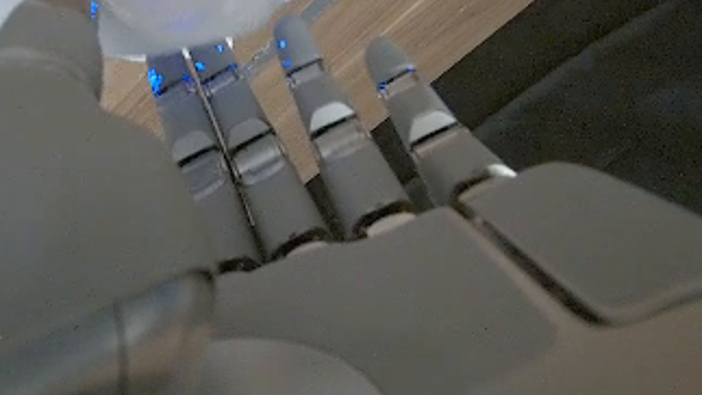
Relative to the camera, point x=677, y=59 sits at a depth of 49.7 cm.
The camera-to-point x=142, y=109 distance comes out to 30.8 cm.
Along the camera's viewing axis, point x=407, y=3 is 40.8 cm out.
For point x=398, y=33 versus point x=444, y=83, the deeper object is point x=444, y=83.
